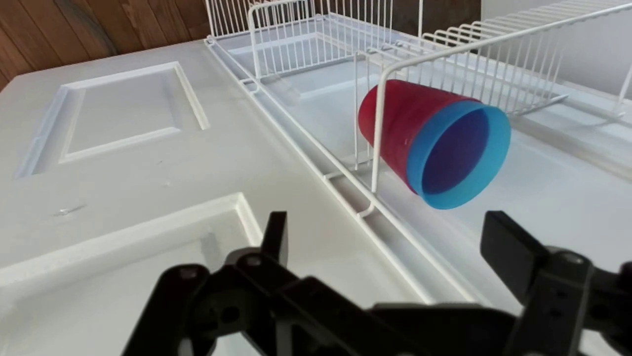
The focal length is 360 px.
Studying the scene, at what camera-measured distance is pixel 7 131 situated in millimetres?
556

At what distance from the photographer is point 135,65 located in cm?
78.4

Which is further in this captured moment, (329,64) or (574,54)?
(574,54)

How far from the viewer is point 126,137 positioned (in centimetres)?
50.4

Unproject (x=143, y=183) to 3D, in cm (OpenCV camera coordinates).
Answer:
(-19.0, 0.4, 39.3)

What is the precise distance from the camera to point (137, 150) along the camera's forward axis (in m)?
0.463

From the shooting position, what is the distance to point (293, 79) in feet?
2.001

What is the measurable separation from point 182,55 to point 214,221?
1.996 feet

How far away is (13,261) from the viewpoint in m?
0.307

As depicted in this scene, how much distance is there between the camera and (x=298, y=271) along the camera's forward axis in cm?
26.3

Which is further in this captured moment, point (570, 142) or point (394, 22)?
point (394, 22)

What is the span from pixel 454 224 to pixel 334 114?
244 mm

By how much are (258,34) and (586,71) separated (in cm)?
88.5

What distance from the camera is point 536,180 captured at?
0.325 m

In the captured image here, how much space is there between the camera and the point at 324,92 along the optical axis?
1.797 ft

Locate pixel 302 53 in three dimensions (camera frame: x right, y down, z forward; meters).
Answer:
(-0.032, -0.252, 0.720)

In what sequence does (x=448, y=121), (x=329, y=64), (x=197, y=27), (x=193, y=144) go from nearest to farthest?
(x=448, y=121), (x=193, y=144), (x=329, y=64), (x=197, y=27)

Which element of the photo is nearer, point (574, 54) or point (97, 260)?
point (97, 260)

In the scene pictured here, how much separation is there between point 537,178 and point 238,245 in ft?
0.891

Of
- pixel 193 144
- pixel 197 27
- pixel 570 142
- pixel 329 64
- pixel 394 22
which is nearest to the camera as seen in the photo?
pixel 570 142

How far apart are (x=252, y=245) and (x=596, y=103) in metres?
0.415

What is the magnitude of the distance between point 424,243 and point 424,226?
0.036 m

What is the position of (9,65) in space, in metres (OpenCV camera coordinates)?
(-0.691, -0.256, 0.813)
